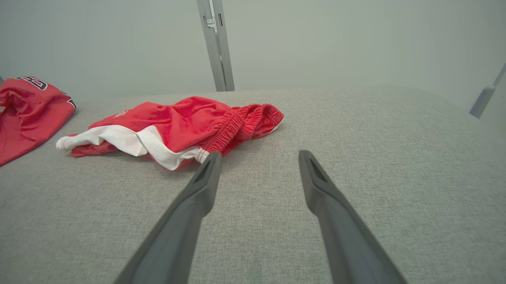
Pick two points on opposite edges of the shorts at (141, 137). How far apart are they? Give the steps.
Actual size ≈ 32.1 cm
Edges: (59, 148), (281, 121)
Apparent size = √((281 − 59)² + (148 − 121)²) = 224 px
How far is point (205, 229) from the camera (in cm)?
18.0
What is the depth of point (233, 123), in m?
0.22
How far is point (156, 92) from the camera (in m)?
0.79
